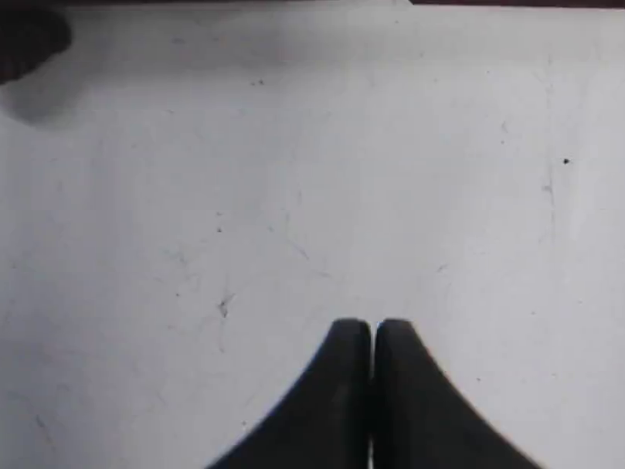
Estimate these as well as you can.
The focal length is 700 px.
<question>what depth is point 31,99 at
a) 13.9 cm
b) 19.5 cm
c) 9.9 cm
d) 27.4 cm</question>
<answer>b</answer>
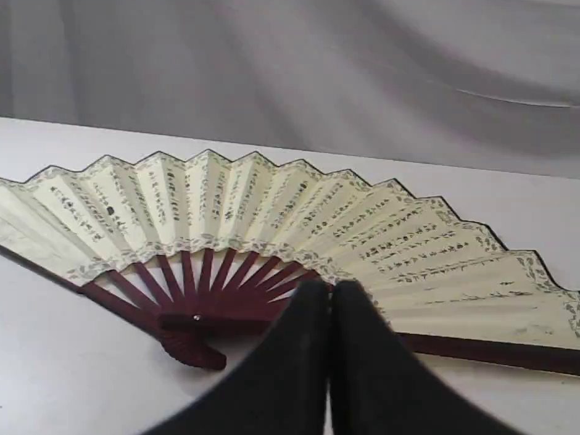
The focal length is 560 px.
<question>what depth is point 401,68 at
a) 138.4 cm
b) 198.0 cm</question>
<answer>a</answer>
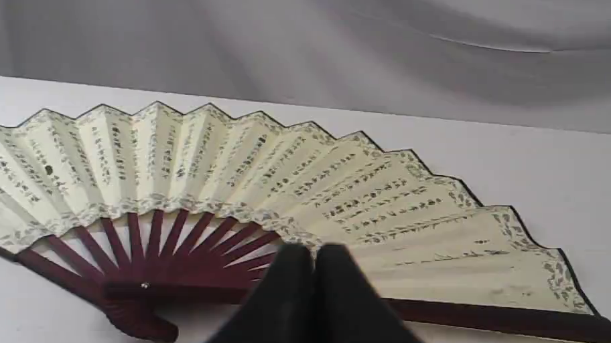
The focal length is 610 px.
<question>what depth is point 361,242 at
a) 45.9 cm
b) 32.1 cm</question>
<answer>a</answer>
